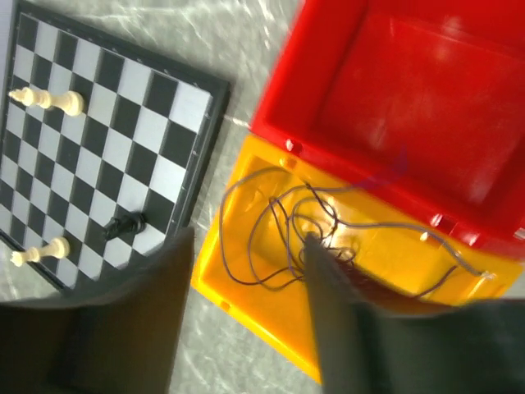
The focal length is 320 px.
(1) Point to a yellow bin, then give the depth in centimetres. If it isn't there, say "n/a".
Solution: [245, 304], 22.7 cm
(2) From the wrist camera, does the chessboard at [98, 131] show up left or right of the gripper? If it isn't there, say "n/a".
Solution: Left.
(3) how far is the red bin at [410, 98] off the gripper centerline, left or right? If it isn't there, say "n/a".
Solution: Right: 11.1 cm.
